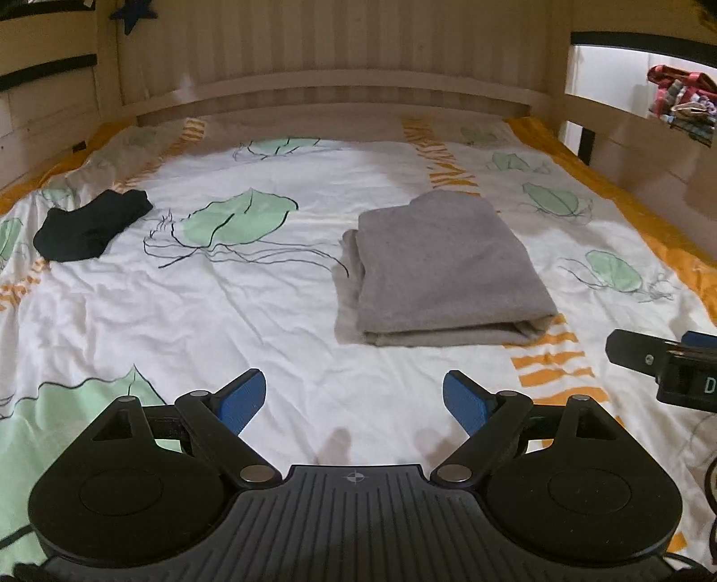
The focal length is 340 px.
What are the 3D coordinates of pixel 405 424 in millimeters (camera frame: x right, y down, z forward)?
(38, 92, 230)

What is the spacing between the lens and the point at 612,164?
702 millimetres

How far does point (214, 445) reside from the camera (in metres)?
0.069

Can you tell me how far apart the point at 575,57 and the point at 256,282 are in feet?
4.326

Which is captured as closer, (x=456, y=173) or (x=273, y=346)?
(x=273, y=346)

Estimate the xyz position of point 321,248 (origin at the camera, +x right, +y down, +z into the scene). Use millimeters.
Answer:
(-45, -70, 452)

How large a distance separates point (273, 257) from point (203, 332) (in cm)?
15.4

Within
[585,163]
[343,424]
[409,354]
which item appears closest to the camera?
[343,424]

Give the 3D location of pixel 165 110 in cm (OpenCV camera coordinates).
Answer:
(-76.9, -77.1, 103.0)

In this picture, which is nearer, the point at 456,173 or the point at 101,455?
the point at 101,455

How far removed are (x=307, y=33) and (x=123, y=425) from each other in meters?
1.322

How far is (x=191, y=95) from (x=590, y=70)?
1607 millimetres

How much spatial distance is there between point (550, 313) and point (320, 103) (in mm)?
1134

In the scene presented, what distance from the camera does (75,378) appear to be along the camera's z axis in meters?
0.242

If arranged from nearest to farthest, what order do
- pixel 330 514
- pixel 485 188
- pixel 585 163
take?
pixel 330 514, pixel 485 188, pixel 585 163

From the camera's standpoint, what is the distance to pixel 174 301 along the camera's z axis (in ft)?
1.174

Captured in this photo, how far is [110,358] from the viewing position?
282mm

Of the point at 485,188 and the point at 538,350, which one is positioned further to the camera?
the point at 485,188

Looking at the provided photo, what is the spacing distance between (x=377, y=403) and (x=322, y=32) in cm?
125.7

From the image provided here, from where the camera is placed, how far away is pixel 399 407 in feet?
0.797

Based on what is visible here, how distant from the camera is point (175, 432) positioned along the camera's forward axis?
8.1 centimetres

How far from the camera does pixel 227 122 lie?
105.0 cm

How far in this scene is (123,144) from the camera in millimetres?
871
